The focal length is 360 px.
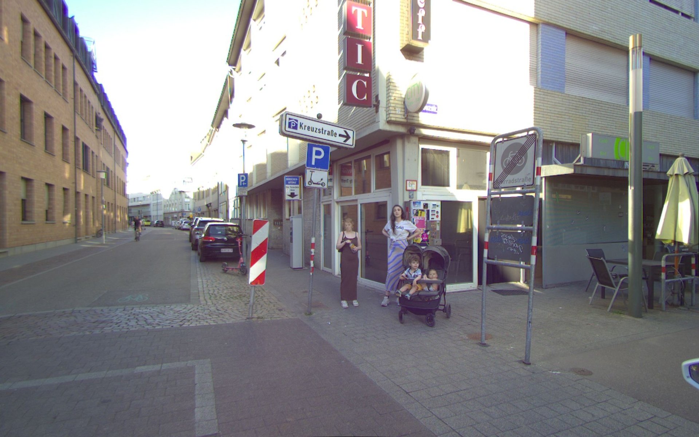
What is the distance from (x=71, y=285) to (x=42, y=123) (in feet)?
55.4

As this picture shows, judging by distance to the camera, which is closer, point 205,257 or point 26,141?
point 205,257

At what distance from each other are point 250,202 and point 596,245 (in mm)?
18773

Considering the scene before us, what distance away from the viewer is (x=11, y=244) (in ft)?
52.5

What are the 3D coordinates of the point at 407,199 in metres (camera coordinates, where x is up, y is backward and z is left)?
(0.39, -6.71, -1.03)

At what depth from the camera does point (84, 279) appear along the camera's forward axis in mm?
8762

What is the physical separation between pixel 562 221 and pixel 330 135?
598 centimetres

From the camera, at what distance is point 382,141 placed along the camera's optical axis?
300 inches

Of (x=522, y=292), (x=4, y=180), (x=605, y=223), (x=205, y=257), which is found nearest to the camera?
(x=522, y=292)

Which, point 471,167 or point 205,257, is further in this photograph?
point 205,257

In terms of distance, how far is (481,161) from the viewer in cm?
460

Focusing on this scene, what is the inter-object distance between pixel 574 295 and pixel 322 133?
5.78 metres

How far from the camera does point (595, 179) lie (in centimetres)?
907

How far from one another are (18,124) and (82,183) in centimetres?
1043

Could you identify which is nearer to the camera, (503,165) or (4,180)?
(503,165)

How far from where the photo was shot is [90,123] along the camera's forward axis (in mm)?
31265

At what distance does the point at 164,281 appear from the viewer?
341 inches

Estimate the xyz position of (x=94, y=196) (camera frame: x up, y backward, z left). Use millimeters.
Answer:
(2247, -33698, 24182)

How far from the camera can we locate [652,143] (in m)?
8.55

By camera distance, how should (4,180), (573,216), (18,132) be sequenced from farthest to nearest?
(18,132) > (4,180) > (573,216)

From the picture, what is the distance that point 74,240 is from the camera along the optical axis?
24318 millimetres

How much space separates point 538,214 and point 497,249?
4.40 m

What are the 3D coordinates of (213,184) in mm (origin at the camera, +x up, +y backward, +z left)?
(4650, -47240, 18342)
